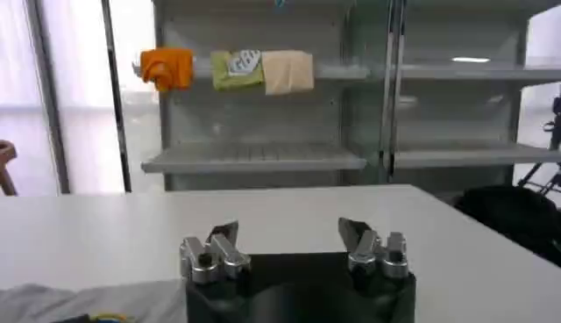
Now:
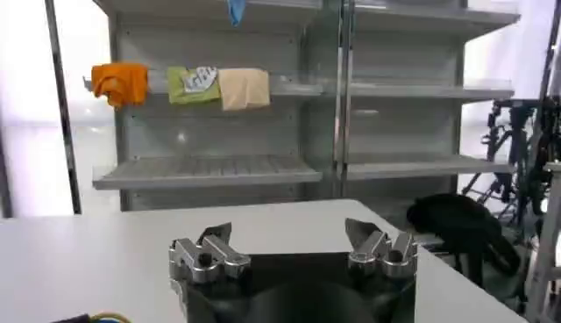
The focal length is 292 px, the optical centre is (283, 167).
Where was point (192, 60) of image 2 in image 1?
[232, 45]
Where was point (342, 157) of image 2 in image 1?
[389, 144]
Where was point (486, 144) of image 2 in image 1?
[550, 131]
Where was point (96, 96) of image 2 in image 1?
[145, 81]
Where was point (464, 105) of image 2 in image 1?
[524, 88]
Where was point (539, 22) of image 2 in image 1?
out of view
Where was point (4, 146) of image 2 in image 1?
[64, 131]
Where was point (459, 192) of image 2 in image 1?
[515, 184]
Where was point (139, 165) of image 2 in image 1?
[183, 149]
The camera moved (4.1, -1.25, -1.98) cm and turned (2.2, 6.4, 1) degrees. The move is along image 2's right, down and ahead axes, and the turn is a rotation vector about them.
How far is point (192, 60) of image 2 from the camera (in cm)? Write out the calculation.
Same point in image 1: (232, 45)
Lens distortion: small
Without the rotation = (232, 45) rotated by (-2.2, -6.4, -1) degrees = (197, 56)
Parallax in x = 197 - 192 = 5 px, too small to triangulate
Depth ≈ 145.7 cm
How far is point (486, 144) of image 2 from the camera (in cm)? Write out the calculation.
Same point in image 1: (550, 131)
Lens distortion: small
Without the rotation = (550, 131) rotated by (-2.2, -6.4, -1) degrees = (494, 141)
Parallax in x = 494 - 486 = 8 px, too small to triangulate
Depth ≈ 182.4 cm
